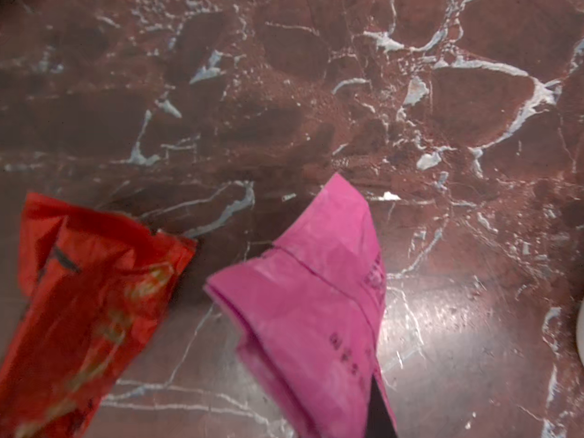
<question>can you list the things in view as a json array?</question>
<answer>["red packet", "pink packet", "marble-look surface", "partly visible white object at the right edge"]</answer>
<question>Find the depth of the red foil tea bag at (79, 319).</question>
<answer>I'd say 11.7 centimeters.</answer>
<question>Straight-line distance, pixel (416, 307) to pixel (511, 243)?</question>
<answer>Somewhere around 6.2 centimeters.</answer>
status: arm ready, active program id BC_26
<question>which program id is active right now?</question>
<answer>the active program id is BC_26.</answer>
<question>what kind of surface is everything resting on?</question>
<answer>a shiny reddish-brown marble-look surface</answer>
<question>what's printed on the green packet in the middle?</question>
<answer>the packet in the middle is pink, not green, and its dark print is too blurry to read.</answer>
